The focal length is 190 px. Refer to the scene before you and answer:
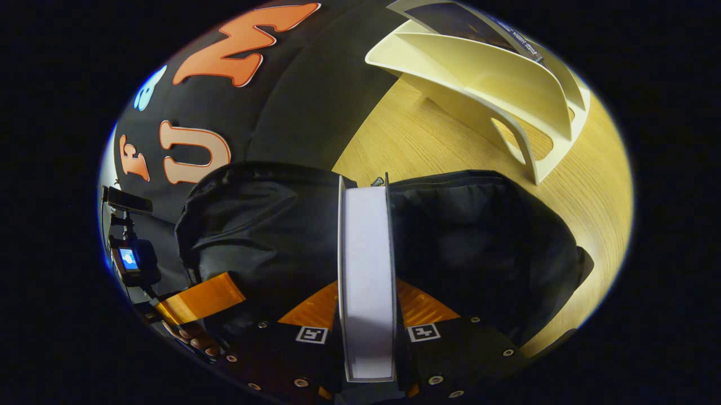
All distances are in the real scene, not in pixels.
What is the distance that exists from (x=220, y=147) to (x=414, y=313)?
2.079ft

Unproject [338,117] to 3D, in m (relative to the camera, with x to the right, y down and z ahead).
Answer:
(-0.071, -0.313, 0.489)

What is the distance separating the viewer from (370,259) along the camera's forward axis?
4.45 inches

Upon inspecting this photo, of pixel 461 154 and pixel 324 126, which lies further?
pixel 324 126

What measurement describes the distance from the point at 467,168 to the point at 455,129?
0.288 feet

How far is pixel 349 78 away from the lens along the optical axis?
0.374m

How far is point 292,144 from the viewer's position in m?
0.517

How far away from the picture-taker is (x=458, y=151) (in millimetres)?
239

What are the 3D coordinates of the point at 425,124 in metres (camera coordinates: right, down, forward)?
(0.125, -0.186, 0.306)

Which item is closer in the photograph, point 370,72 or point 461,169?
point 461,169

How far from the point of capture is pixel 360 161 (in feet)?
1.618

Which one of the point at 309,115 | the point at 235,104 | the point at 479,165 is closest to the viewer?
the point at 479,165

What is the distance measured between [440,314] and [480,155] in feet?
0.765

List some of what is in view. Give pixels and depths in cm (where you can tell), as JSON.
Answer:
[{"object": "book", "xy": [366, 270], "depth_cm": 11.0}, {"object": "schoolbag", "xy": [270, 225]}]

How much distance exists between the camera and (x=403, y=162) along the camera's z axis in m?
0.345

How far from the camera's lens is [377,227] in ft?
0.400

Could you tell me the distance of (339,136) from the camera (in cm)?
55.7

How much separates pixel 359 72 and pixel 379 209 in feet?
1.593
